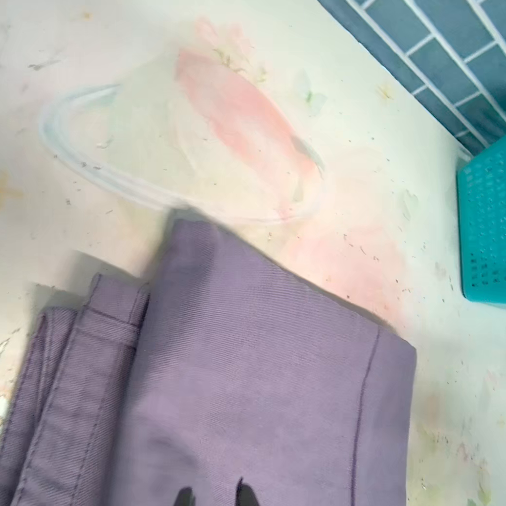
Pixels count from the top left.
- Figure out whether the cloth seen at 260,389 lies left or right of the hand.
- Should be right.
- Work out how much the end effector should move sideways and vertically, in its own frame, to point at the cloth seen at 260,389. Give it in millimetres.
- The gripper should go 31 mm to the right and 80 mm down.
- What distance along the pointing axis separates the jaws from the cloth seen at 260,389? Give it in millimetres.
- 125 mm.
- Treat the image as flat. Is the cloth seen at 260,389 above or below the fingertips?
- The cloth seen at 260,389 appears above the fingertips in the image.
